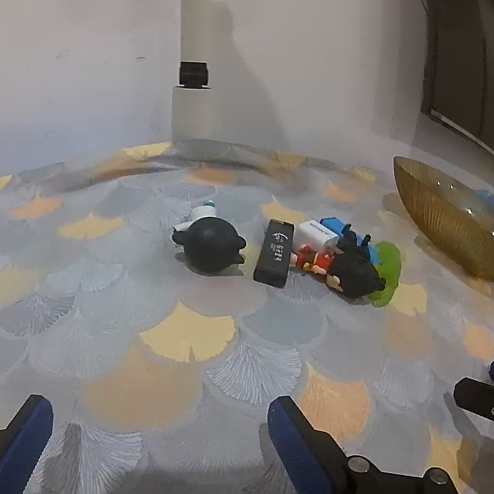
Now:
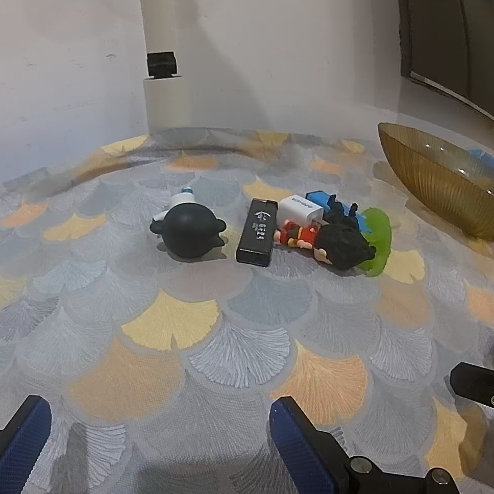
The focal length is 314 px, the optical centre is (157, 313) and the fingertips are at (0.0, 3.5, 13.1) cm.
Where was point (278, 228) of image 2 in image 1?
[294, 251]
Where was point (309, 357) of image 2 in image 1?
[318, 380]
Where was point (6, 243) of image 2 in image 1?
[18, 234]
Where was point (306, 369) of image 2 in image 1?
[315, 390]
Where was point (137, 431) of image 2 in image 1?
[153, 440]
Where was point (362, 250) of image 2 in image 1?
[373, 281]
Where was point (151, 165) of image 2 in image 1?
[171, 173]
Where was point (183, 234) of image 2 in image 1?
[204, 248]
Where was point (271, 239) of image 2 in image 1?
[288, 261]
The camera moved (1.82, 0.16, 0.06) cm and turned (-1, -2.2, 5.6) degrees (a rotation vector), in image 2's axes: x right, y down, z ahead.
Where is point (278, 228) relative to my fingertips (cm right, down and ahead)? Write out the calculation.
Same point in image 1: (294, 251)
Lens distortion: too large to triangulate
Depth by eye ≈ 22.4 cm
Right of the camera ≈ 9.4 cm
Down from the camera ≈ -6.6 cm
From the fingertips = (right, down, depth) - fingertips = (9.4, -6.6, 22.4) - (0.0, 3.5, 13.1) = (9.4, -10.1, 9.3) cm
Between the fingers? no
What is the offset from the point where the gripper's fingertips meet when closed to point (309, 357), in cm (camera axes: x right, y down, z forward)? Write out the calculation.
Same point in image 1: (318, 380)
Lens distortion: too large to triangulate
Depth by eye ≈ 15.2 cm
Right of the camera ≈ 8.1 cm
Down from the camera ≈ 2.4 cm
From the fingertips = (right, down, depth) - fingertips = (8.1, 2.4, 15.2) - (0.0, 3.5, 13.1) = (8.1, -1.1, 2.1) cm
Between the fingers? no
